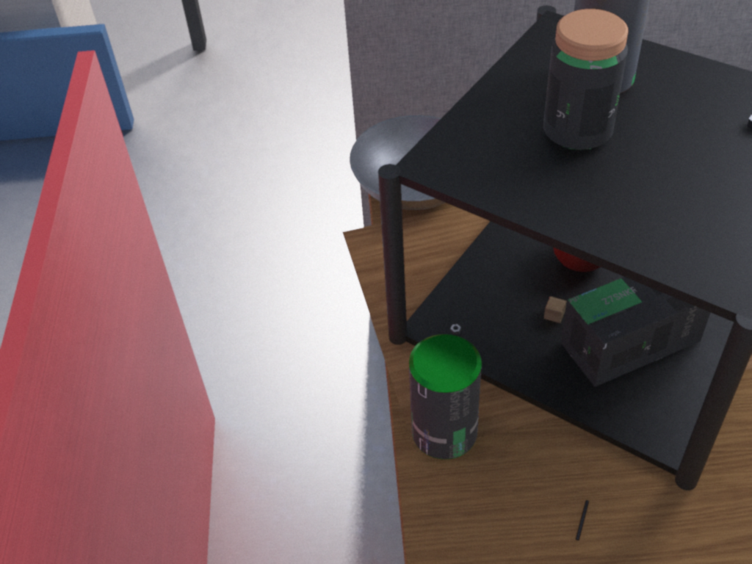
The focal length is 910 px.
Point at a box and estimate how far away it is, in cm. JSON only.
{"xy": [627, 328], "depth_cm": 88.8}
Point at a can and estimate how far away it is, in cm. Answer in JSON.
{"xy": [444, 395], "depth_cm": 80.8}
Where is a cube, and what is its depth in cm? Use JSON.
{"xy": [555, 309], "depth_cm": 97.8}
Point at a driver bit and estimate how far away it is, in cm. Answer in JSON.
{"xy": [582, 520], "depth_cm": 84.0}
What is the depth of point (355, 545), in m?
1.496
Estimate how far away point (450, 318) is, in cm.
100.1
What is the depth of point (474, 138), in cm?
84.5
